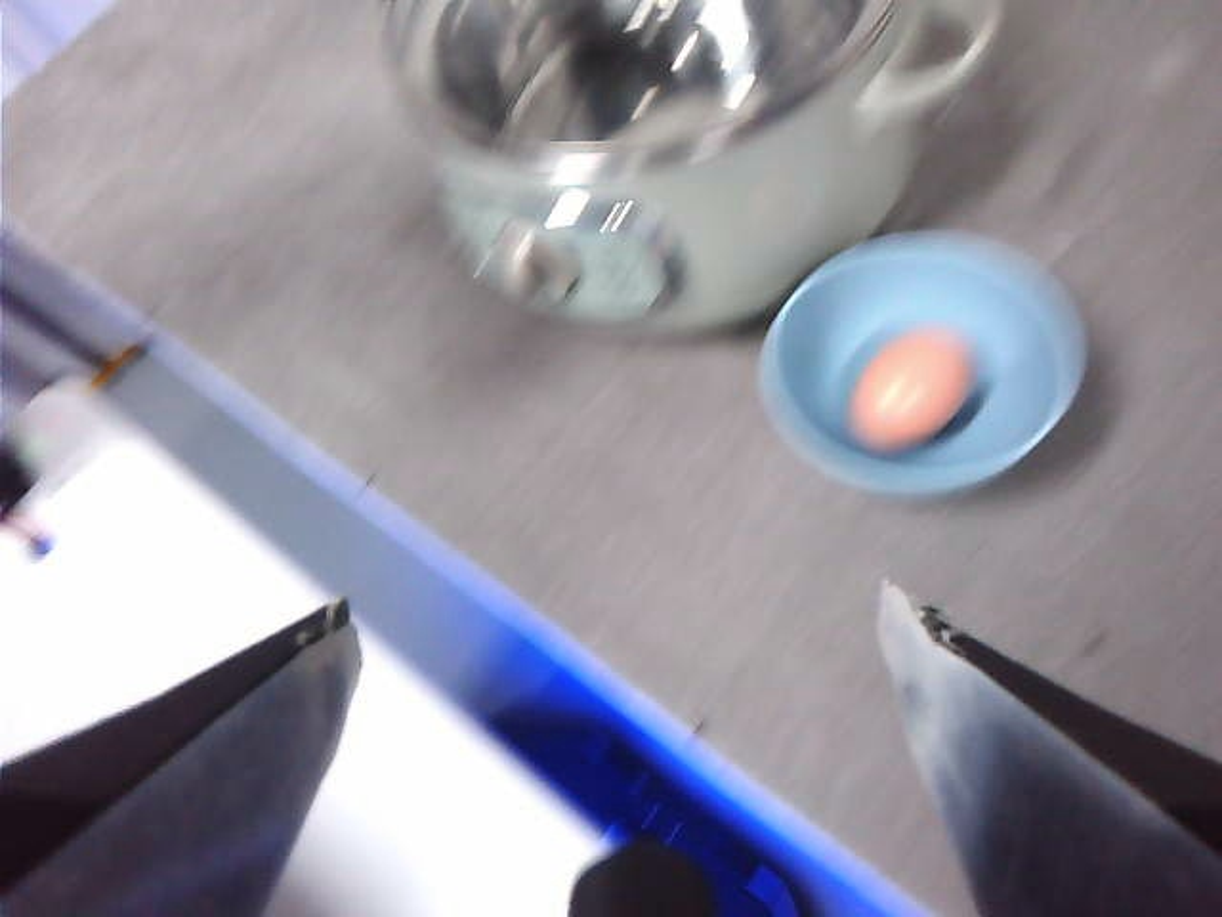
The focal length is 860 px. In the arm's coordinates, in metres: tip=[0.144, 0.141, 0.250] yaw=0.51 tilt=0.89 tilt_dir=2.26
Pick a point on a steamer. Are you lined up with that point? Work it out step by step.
Steamer: pixel (766, 191)
Where the gripper would land, going straight down: (751, 812)
Error right in the image ~ 0.028 m
Error up in the image ~ 0.222 m
Image right, in the arm's axes = (cos(yaw), sin(yaw)) = (cos(0.51), sin(0.51)) = (0.873, 0.488)
Image up, in the arm's axes = (-sin(yaw), cos(yaw)) = (-0.488, 0.873)
Move = error right * image right + error up * image up = 0.028 * (0.873, 0.488) + 0.222 * (-0.488, 0.873) = (-0.084, 0.207) m
New position = tip + move = (0.144, 0.141) + (-0.084, 0.207) = (0.060, 0.348) m
Length of the move = sqrt((-0.084)**2 + 0.207**2) = 0.223 m
Lined up (within 0.02 m)? 0.223 >= 0.02, so no
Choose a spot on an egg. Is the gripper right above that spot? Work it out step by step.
Egg: pixel (909, 390)
Where the gripper would land, going straight down: (751, 812)
Error right in the image ~ 0.079 m
Error up in the image ~ 0.158 m
Image right, in the arm's axes = (cos(yaw), sin(yaw)) = (cos(0.51), sin(0.51)) = (0.873, 0.488)
Image up, in the arm's axes = (-sin(yaw), cos(yaw)) = (-0.488, 0.873)
Move = error right * image right + error up * image up = 0.079 * (0.873, 0.488) + 0.158 * (-0.488, 0.873) = (-0.008, 0.176) m
New position = tip + move = (0.144, 0.141) + (-0.008, 0.176) = (0.136, 0.317) m
Length of the move = sqrt((-0.008)**2 + 0.176**2) = 0.176 m
Lined up (within 0.02 m)? 0.176 >= 0.02, so no
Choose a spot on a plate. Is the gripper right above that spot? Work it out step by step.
Plate: pixel (1014, 316)
Where the gripper would land, going straight down: (751, 812)
Error right in the image ~ 0.127 m
Error up in the image ~ 0.189 m
Image right, in the arm's axes = (cos(yaw), sin(yaw)) = (cos(0.51), sin(0.51)) = (0.873, 0.488)
Image up, in the arm's axes = (-sin(yaw), cos(yaw)) = (-0.488, 0.873)
Move = error right * image right + error up * image up = 0.127 * (0.873, 0.488) + 0.189 * (-0.488, 0.873) = (0.019, 0.227) m
New position = tip + move = (0.144, 0.141) + (0.019, 0.227) = (0.163, 0.368) m
Length of the move = sqrt(0.019**2 + 0.227**2) = 0.228 m
Lined up (within 0.02 m)? 0.228 >= 0.02, so no
